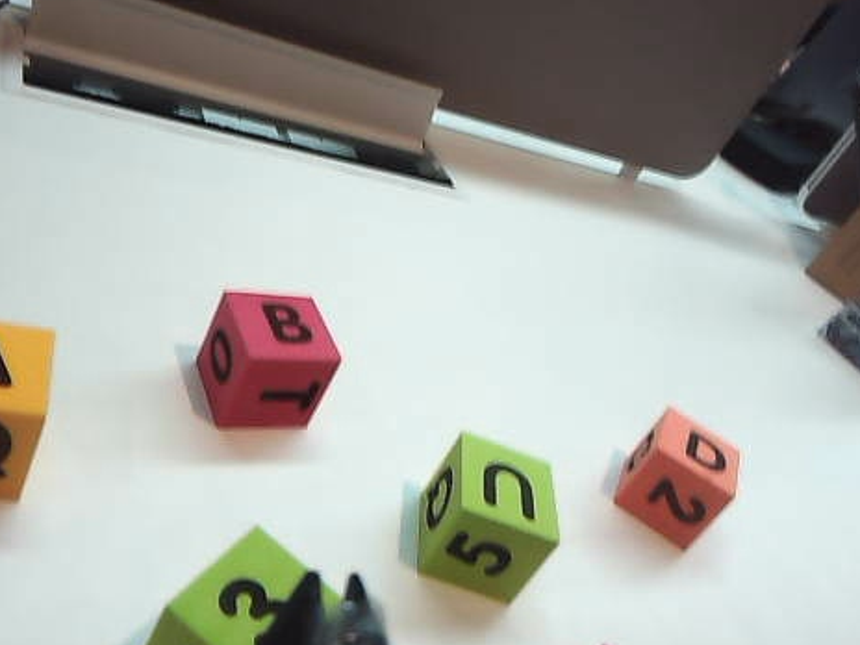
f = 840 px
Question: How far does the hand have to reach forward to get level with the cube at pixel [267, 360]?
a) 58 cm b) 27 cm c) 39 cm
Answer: b

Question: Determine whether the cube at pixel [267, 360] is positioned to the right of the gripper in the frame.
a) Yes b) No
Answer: b

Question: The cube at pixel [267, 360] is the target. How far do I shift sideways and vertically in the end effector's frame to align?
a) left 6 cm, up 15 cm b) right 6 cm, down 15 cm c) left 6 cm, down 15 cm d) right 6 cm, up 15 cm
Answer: c

